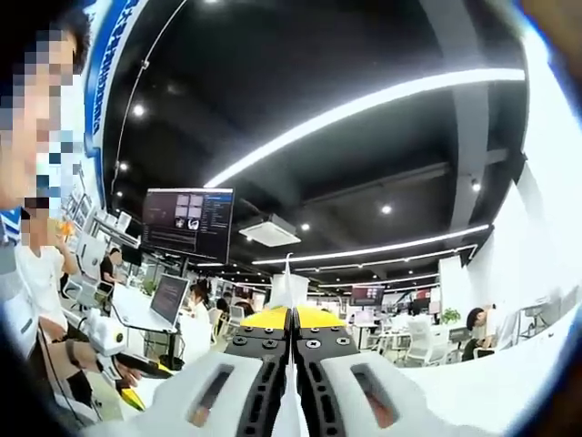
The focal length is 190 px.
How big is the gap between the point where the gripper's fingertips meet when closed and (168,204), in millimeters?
1020

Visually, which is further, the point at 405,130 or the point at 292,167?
the point at 292,167

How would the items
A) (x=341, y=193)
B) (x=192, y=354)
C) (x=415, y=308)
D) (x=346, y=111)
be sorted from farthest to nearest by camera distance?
(x=415, y=308)
(x=341, y=193)
(x=192, y=354)
(x=346, y=111)

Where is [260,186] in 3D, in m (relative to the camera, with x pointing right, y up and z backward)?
(-0.500, 0.568, -3.028)

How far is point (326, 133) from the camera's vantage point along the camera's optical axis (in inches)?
82.74

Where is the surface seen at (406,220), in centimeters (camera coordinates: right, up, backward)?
(226.8, 1.3, -331.8)

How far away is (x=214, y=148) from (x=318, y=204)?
6.248ft

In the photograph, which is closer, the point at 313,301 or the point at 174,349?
the point at 174,349

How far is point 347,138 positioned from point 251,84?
1.30 metres

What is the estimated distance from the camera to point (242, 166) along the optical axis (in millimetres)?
2166

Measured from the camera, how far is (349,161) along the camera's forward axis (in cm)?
242.8

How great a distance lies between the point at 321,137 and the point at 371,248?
112.88 inches

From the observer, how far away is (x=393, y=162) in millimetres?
2302

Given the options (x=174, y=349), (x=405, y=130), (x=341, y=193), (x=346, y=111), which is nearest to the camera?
(x=174, y=349)

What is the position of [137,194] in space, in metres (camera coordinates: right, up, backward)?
(-3.678, 0.647, -3.460)

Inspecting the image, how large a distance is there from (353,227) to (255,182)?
6.871 feet

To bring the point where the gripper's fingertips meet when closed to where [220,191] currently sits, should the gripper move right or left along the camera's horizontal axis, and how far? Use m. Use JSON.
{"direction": "left", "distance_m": 0.350}

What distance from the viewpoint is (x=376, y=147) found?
2153mm

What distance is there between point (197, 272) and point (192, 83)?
5.33 metres

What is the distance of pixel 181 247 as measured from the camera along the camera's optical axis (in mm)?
843

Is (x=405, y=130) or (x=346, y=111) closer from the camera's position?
(x=346, y=111)

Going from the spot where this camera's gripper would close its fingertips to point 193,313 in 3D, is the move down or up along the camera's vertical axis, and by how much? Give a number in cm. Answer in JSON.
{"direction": "down", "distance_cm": 120.6}

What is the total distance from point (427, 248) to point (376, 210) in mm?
2521

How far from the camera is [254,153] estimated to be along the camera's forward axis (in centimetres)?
196.6

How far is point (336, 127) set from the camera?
2.01 meters

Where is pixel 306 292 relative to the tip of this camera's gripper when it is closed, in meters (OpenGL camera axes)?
(0.441, -2.043, -5.240)

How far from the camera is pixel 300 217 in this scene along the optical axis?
11.948 feet
